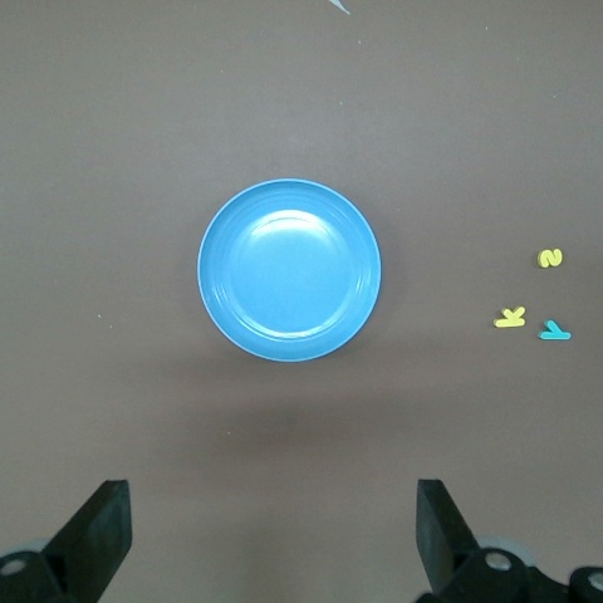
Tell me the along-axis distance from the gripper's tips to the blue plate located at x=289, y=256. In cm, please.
It's 38.3 centimeters.
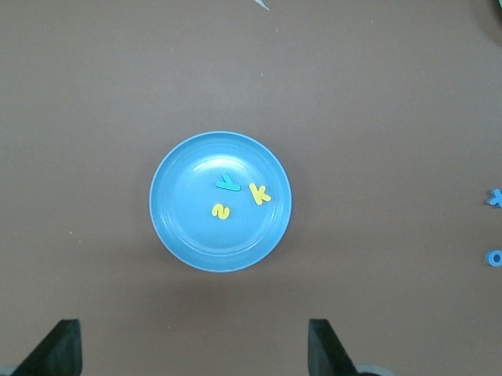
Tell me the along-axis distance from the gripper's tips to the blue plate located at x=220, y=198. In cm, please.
It's 39.0 centimeters.
